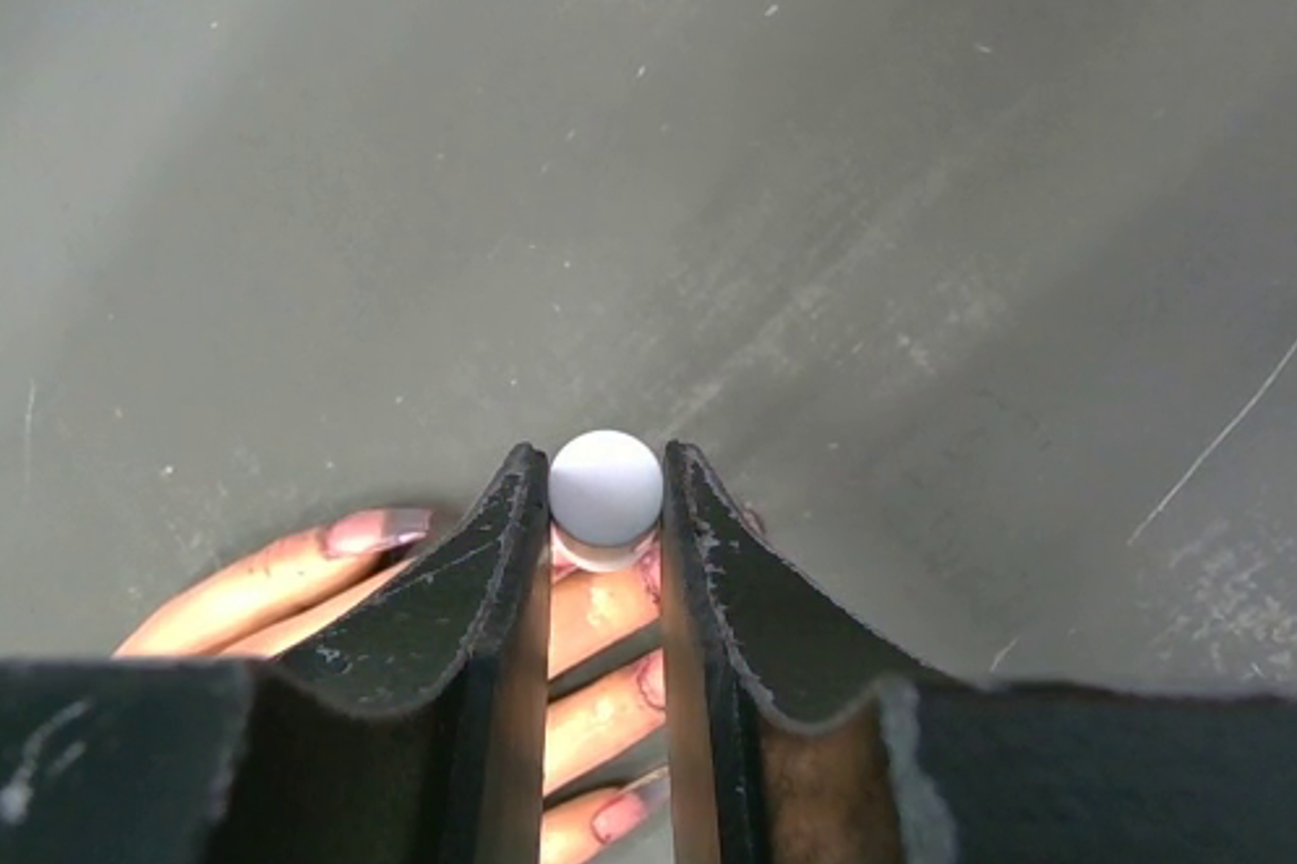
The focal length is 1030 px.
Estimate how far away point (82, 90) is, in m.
0.26
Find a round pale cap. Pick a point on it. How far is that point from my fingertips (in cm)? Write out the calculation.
Where the fingertips would meet: pixel (613, 468), depth ~ 14.9 cm
Round pale cap: pixel (604, 486), depth ~ 13.3 cm
Forward = object depth - fingertip depth = 13.3 - 14.9 = -1.6 cm
Right of the fingertips ~ -0.1 cm
Down from the fingertips ~ 0.0 cm
Distance = sqrt(forward**2 + right**2 + down**2) = sqrt((-1.6)**2 + (-0.1)**2 + 0.0**2) = 1.6 cm
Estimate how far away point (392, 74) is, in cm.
22.2
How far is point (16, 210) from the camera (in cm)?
27.0
